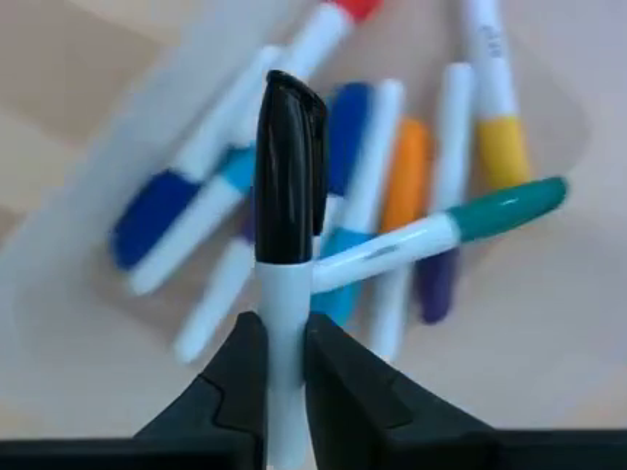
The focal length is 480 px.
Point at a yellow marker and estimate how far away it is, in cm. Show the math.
Pixel: (504, 153)
Opposite edges: (478, 95), (513, 88)
Span in the image = sqrt((513 - 478)^2 + (95 - 88)^2) = 36 px
Actual span: about 1.2 cm
Distance = focal length * actual span / span in the image = 480 * 1.2 / 36 = 16.0 cm
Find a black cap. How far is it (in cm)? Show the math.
Pixel: (290, 184)
Opposite edges: (290, 76), (290, 264)
Span in the image = 264 - 76 = 188 px
Actual span: about 3.7 cm
Distance = focal length * actual span / span in the image = 480 * 3.7 / 188 = 9.4 cm
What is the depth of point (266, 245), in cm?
9.7
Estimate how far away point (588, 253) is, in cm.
16.7
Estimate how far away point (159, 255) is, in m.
0.16
